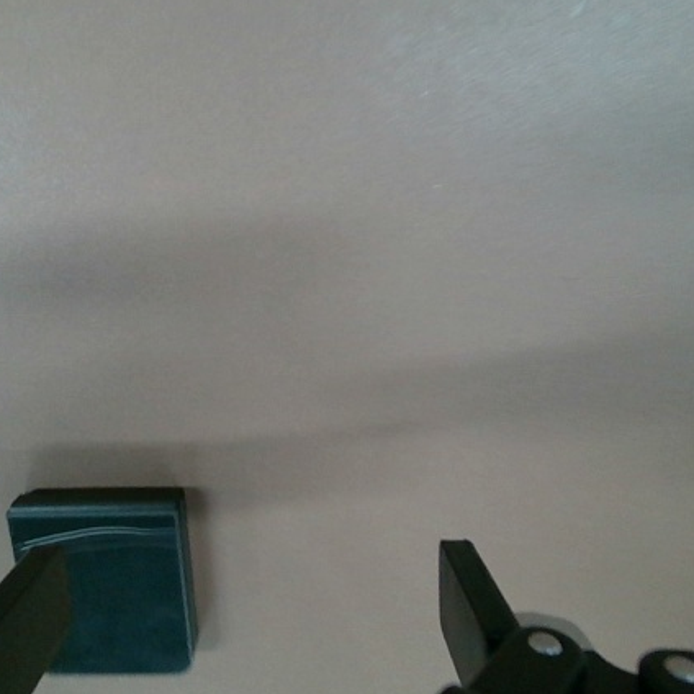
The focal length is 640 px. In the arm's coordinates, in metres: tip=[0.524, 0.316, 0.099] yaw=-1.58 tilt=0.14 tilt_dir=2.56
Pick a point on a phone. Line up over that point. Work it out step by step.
Phone: pixel (103, 580)
Spot straight below the gripper: (284, 415)
Error right in the image ≈ -0.073 m
Error up in the image ≈ -0.066 m
Image right, in the arm's axes = (cos(yaw), sin(yaw)) = (cos(-1.58), sin(-1.58)) = (-0.009, -1.000)
Image up, in the arm's axes = (-sin(yaw), cos(yaw)) = (1.000, -0.009)
Move = error right × image right + error up × image up = -0.073 × (-0.009, -1.000) + (-0.066) × (1.000, -0.009) = (-0.065, 0.074) m
New position = tip + move = (0.524, 0.316) + (-0.065, 0.074) = (0.459, 0.390) m
Distance to move = √((-0.065)² + 0.074²) = 0.098 m
Lined up already (within 0.02 m)? 0.098 ≥ 0.02, so no
